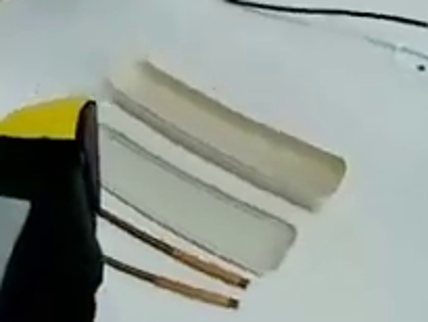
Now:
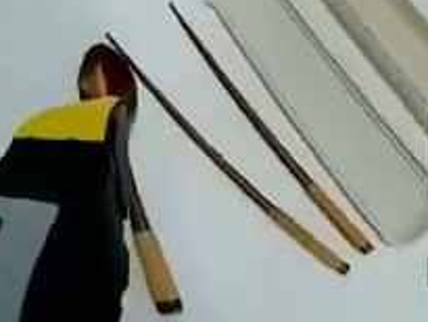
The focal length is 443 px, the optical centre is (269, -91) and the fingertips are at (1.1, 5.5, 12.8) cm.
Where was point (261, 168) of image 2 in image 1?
[132, 252]
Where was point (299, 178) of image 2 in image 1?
[164, 250]
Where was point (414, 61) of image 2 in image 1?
[217, 135]
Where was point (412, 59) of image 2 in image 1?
[214, 134]
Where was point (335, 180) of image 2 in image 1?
[193, 243]
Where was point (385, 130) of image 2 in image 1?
[217, 194]
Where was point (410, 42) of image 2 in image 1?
[208, 122]
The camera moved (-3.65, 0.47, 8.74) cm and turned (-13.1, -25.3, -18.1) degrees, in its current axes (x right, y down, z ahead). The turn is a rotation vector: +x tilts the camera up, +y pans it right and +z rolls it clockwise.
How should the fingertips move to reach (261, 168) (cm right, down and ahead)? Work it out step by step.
Same point in image 1: (132, 252)
Lens distortion: too large to triangulate
Depth ≈ 24.8 cm
Right of the camera ≈ -0.5 cm
Down from the camera ≈ 16.5 cm
From the fingertips = (right, down, depth) − fingertips = (-0.5, 16.5, 24.8) − (1.1, 5.5, 12.8) = (-1.6, 11.0, 12.0) cm
Would the fingertips close on that exact spot? no
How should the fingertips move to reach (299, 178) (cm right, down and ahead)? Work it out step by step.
Same point in image 1: (164, 250)
Lens distortion: too large to triangulate
Depth ≈ 24.4 cm
Right of the camera ≈ 1.9 cm
Down from the camera ≈ 17.1 cm
From the fingertips = (right, down, depth) − fingertips = (1.9, 17.1, 24.4) − (1.1, 5.5, 12.8) = (0.8, 11.6, 11.6) cm
Would the fingertips close on that exact spot? no
